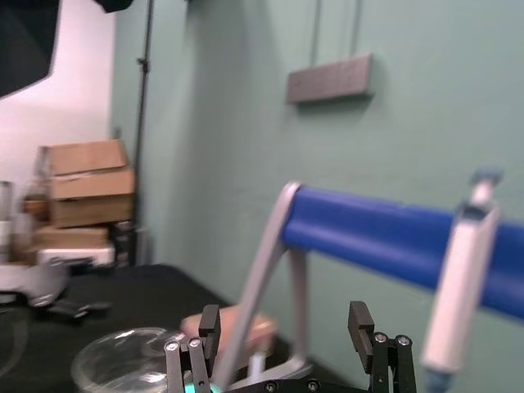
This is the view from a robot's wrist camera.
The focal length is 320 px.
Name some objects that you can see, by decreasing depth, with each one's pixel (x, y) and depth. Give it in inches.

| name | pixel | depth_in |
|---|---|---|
| cardboard box | [88, 183] | 67.3 |
| cardboard box | [47, 237] | 63.8 |
| clear glass bowl | [133, 360] | 11.8 |
| blue metal rack | [404, 242] | 11.3 |

